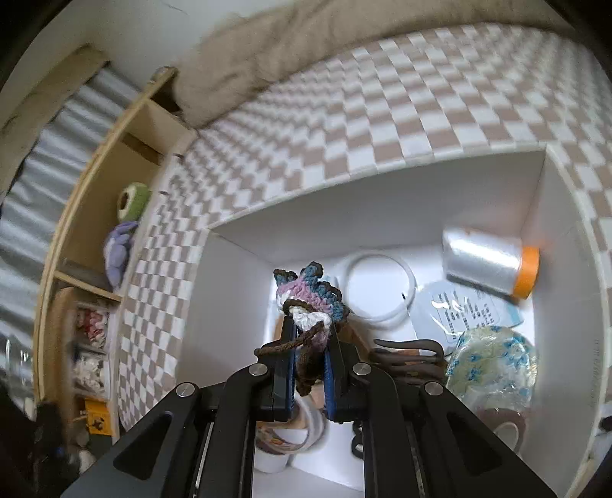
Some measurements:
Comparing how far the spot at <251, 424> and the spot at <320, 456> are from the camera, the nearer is the spot at <251, 424>.
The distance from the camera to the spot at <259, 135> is 49.6 centimetres.
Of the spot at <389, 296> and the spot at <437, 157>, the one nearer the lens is the spot at <437, 157>.
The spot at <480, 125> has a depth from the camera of 20.9 centimetres.
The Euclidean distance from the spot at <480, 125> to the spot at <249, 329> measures 39.9 centimetres.
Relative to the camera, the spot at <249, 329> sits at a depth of 27.0 centimetres.
